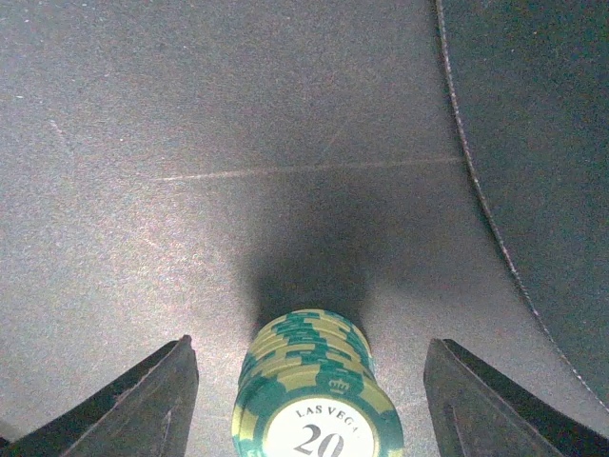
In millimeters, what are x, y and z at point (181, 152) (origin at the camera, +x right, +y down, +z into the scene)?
(-36, -23, 112)

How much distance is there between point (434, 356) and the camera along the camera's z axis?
0.089 metres

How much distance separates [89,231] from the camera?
119 millimetres

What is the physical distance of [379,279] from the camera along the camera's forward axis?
118 millimetres

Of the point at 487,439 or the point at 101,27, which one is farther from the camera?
the point at 101,27

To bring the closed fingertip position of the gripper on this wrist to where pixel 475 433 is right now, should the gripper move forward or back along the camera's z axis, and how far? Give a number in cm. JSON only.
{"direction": "back", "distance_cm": 2.7}

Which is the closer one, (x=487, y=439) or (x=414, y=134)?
(x=487, y=439)

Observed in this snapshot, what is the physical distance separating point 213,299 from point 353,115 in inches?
2.85

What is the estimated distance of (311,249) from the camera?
4.61 inches

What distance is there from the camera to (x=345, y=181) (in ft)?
0.367

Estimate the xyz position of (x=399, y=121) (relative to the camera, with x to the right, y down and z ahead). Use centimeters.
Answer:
(2.8, -3.1, 10.7)

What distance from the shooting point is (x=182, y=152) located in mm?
112

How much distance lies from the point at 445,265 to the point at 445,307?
14mm

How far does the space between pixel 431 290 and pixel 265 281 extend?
5.3 centimetres

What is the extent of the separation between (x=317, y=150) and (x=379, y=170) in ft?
0.063

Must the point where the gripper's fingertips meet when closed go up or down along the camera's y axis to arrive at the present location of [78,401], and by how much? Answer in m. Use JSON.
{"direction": "down", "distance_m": 0.029}

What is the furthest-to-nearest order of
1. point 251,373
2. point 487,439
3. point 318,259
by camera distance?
point 318,259, point 251,373, point 487,439

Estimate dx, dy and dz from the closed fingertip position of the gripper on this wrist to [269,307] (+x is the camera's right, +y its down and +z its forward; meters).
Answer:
(-0.013, -0.008, 0.026)

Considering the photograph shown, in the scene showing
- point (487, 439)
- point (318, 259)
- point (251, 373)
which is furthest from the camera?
point (318, 259)

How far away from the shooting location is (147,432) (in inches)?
2.80

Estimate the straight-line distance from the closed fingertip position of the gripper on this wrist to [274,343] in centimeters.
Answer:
1.2

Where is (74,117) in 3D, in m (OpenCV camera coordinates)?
(-0.068, -0.034, 0.112)

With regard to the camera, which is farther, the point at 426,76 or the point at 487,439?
the point at 426,76

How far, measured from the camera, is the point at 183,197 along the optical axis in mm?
115

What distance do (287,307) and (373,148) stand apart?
0.057m

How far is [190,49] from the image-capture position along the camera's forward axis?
0.348 feet

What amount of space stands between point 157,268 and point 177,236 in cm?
1.3
